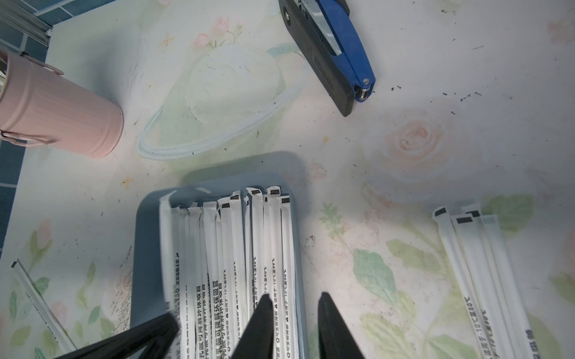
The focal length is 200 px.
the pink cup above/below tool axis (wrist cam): 2.1 inches up
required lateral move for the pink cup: left
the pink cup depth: 9.9 inches
